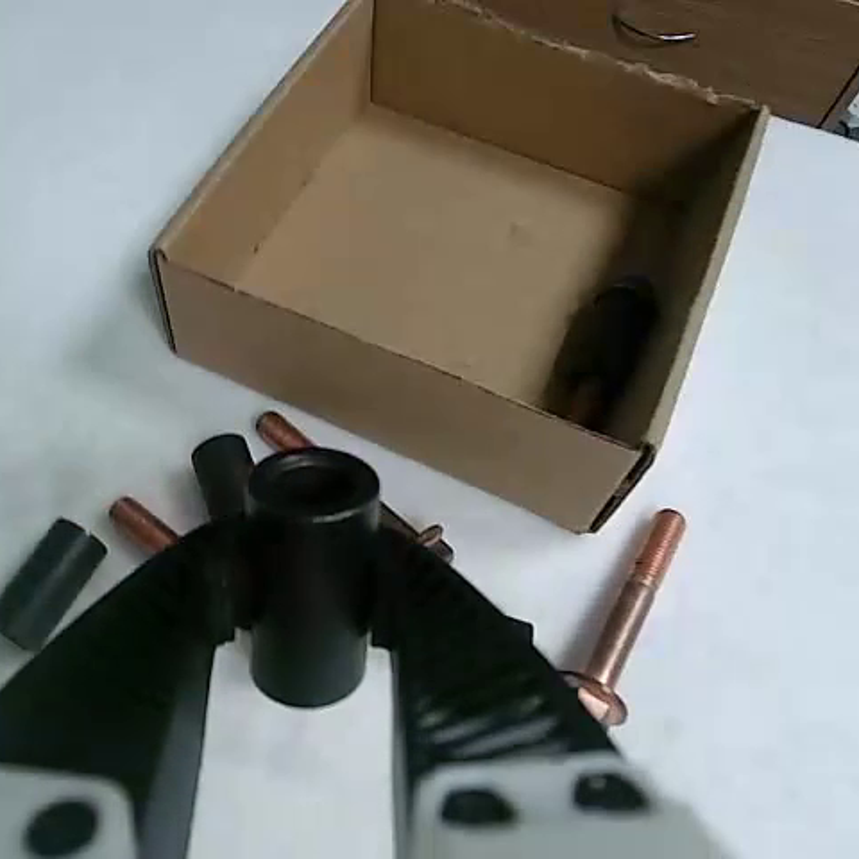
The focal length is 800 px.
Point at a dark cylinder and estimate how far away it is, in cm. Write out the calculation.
Pixel: (326, 634)
Edges: (313, 448), (313, 705)
Apparent span = 705 - 448 = 257 px
Physical span ≈ 4.3 cm
Depth = focal length · physical span / apparent span = 800 · 4.3 / 257 = 13.4 cm
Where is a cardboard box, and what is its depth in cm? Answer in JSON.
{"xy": [382, 260], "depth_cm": 30.2}
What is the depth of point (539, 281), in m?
0.299
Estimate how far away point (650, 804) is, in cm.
7.6
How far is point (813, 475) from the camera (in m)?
0.262
